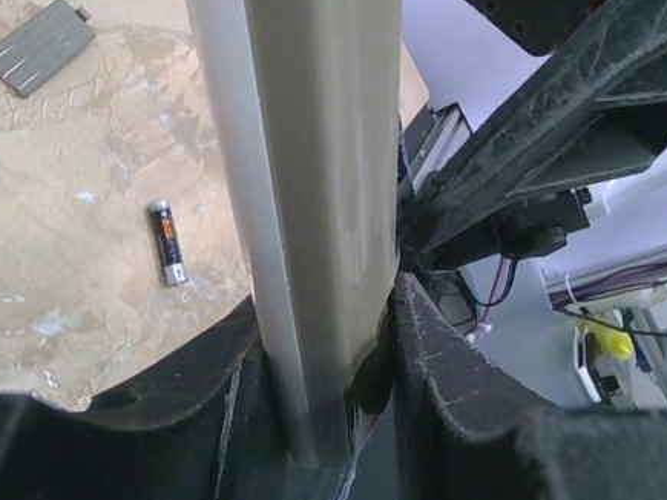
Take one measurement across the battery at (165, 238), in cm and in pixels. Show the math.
Real size: about 4.3 cm
Endpoints: (156, 201), (177, 285)
Size in pixels = sqrt((177 - 156)^2 + (285 - 201)^2) = 87 px
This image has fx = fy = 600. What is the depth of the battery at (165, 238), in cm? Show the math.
Depth = focal length * real size / size in pixels = 600 * 4.3 / 87 = 29.7 cm
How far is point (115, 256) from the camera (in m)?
0.27
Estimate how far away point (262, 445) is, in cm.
9.5
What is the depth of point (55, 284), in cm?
24.4
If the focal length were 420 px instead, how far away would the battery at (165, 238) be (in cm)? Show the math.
Depth = focal length * real size / size in pixels = 420 * 4.3 / 87 = 20.8 cm
